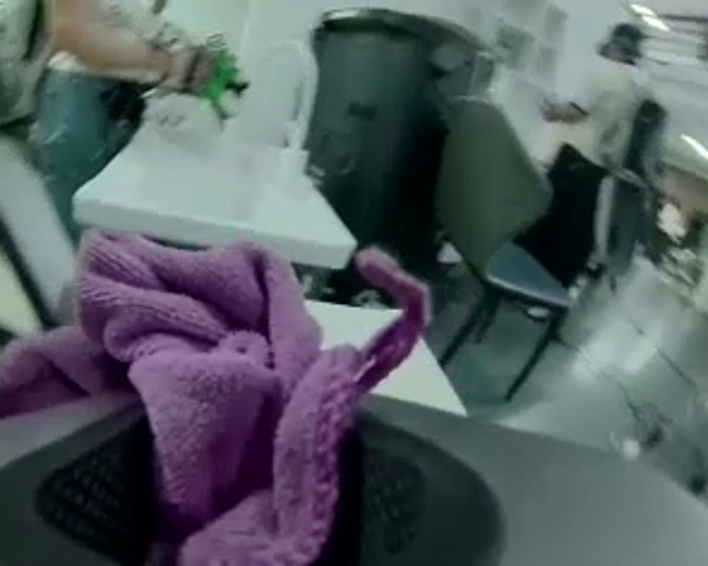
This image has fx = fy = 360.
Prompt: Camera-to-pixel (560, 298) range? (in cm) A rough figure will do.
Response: 104 cm

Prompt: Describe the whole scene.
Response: A purple cloth is bunched up close to the camera, against a dark gripper-like surface. Behind it are a white table, a large dark container and a chair on a shiny floor. One person reaches over the table on the left with something bright green in hand, and another person wearing a dark hat is in the background on the right.

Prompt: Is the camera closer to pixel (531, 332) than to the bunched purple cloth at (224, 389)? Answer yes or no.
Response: no

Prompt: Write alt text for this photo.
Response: A bunched cloth hangs in the foreground of a blurry room with a white table, a chair and people in the background.

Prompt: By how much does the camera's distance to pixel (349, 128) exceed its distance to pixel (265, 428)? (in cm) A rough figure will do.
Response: 97 cm

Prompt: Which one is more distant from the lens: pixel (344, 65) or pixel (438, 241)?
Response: pixel (438, 241)

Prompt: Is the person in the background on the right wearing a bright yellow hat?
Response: No, the hat is dark.

